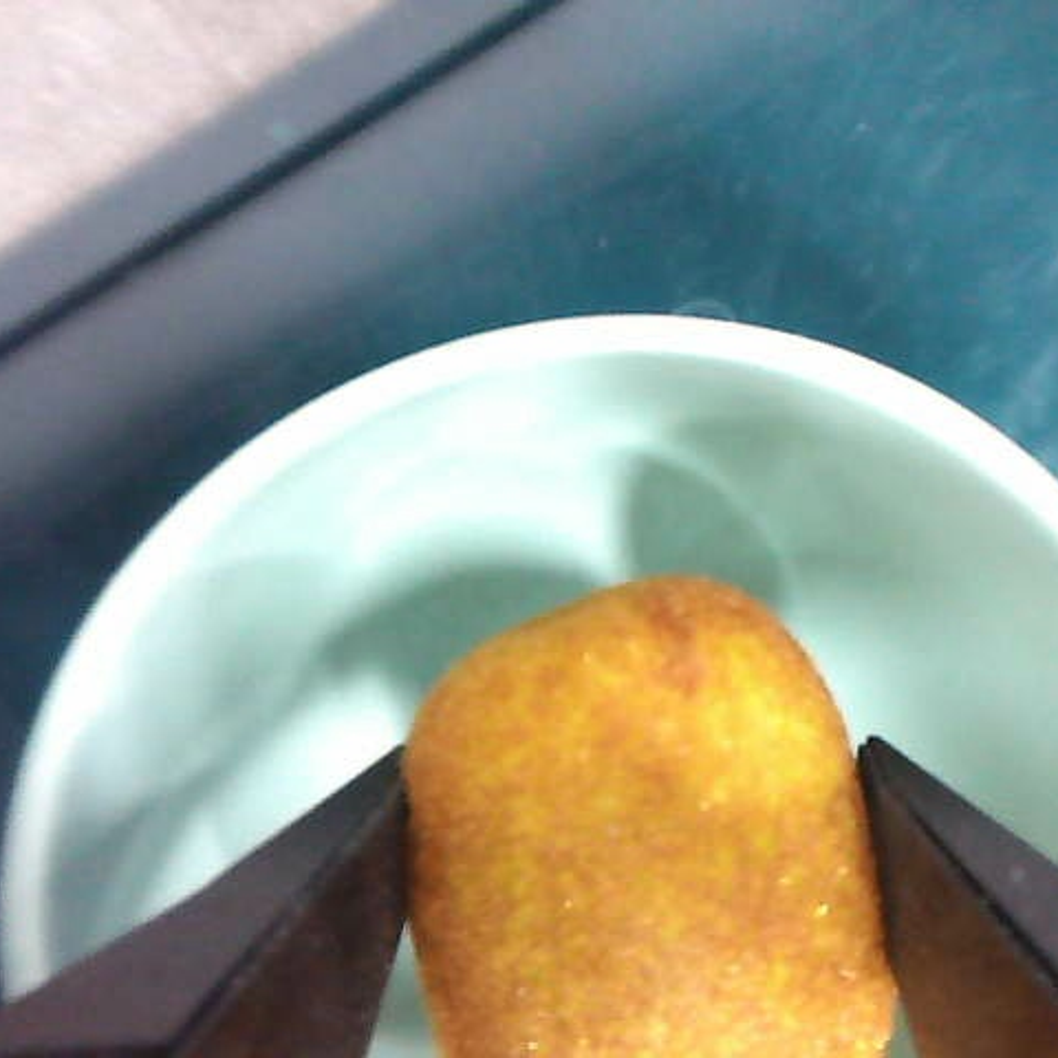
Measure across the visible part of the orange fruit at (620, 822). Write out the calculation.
Actual size: about 4.9 cm
Edges: (411, 832), (862, 811)
Size in the image = sqrt((862 - 411)^2 + (832 - 811)^2) = 451 px
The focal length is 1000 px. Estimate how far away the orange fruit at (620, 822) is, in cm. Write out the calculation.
Distance = focal length * actual size / size in the image = 1000 * 4.9 / 451 = 10.9 cm
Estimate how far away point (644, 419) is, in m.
0.150
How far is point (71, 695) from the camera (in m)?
0.106
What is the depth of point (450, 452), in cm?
14.9
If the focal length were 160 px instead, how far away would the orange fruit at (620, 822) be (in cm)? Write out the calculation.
Distance = focal length * actual size / size in the image = 160 * 4.9 / 451 = 1.7 cm
